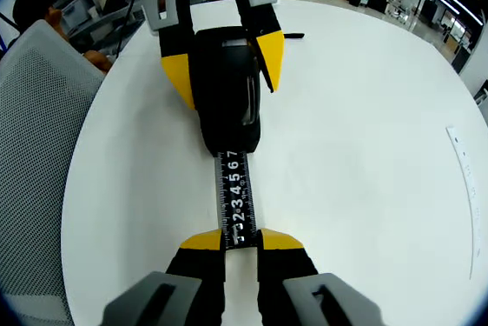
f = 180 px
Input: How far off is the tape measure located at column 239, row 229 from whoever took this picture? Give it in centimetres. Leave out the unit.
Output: 11.4
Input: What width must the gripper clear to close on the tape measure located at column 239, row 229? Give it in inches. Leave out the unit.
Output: 0.9
